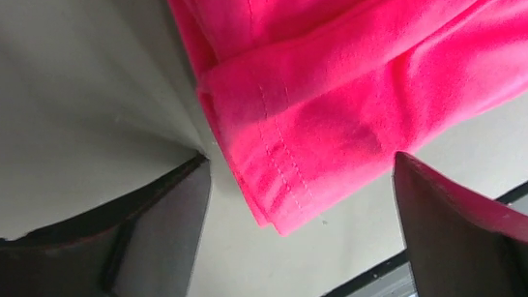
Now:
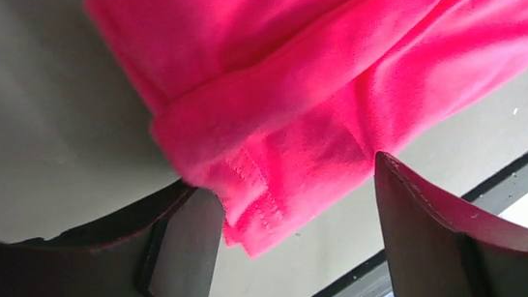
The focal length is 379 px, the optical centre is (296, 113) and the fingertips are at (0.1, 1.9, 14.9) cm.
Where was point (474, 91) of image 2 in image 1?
[514, 85]
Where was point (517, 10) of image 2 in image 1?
out of view
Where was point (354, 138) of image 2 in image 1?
[388, 121]
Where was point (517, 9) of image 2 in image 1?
out of view
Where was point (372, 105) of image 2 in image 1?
[408, 89]
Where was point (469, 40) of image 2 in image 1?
[510, 31]
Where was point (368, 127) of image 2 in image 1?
[403, 110]
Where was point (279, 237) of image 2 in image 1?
[313, 215]
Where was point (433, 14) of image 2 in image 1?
[478, 3]
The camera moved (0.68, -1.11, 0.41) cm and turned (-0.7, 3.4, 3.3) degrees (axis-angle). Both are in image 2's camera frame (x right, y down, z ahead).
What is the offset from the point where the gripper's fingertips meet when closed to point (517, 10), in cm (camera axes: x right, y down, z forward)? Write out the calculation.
In image 1: out of view, so can't triangulate
Estimated depth ~ 16.4 cm
Right of the camera = (x - centre x) * depth / focal length = (517 - 296) * 16.4 / 379 = 9.6 cm
Down from the camera = (y - centre y) * depth / focal length = (10 - 113) * 16.4 / 379 = -4.5 cm
From the fingertips = (right, down, depth) - fingertips = (9.6, -4.5, 16.4) - (0.1, 1.9, 14.9) = (9.5, -6.4, 1.5) cm
Is that point where the fingertips would close? no
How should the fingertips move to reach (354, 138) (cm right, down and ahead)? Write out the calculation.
In image 1: (388, 121)
Lens distortion: small
With the camera's turn undone = (388, 121) rotated by (0.7, -3.4, -3.3) degrees = (365, 112)
Disparity in y = 112 - 138 = -26 px
Pixels from centre = 112 - 113 = -1 px
Depth = (focal length * move down - pixels from centre * move ahead) / disparity = (379 * (-1.11) - (-1) * 0.41) / (-26) = (-420.69 - (-0.41)) / (-26) = -420.28 / (-26) = 16.2 cm
Right of the camera = (x - centre x) * depth / focal length = (354 - 296) * 16.2 / 379 = 2.5 cm
Down from the camera = (y - centre y) * depth / focal length = (138 - 113) * 16.2 / 379 = 1.1 cm
From the fingertips = (right, down, depth) - fingertips = (2.5, 1.1, 16.2) - (0.1, 1.9, 14.9) = (2.4, -0.8, 1.3) cm
Is that point where the fingertips would close? maybe
